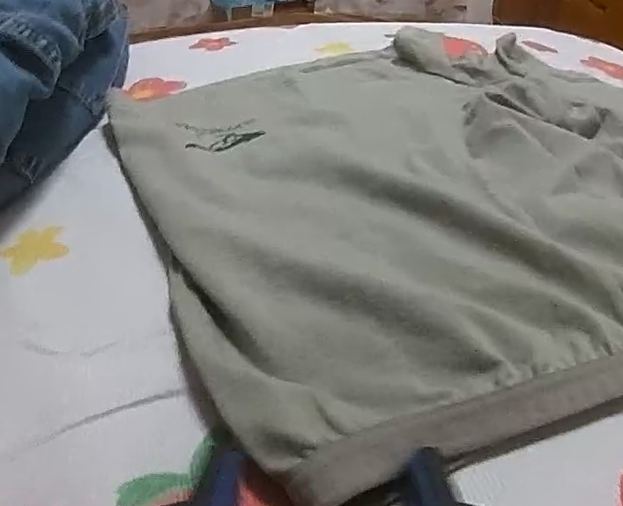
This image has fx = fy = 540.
How far away from the viewer does point (503, 18) sit? Report lengths in m. 1.995 m.
Is point (28, 125) nearer the camera than point (84, 84), or is it the reverse? Point (28, 125).
Tell me the distance between the camera and point (261, 398). Report lengths in m. 0.130 m.
What's the depth of point (115, 122) in this frame? Report lengths in m. 0.250 m.
what is distance of point (549, 429) to the camera
Report lengths in m. 0.130 m.
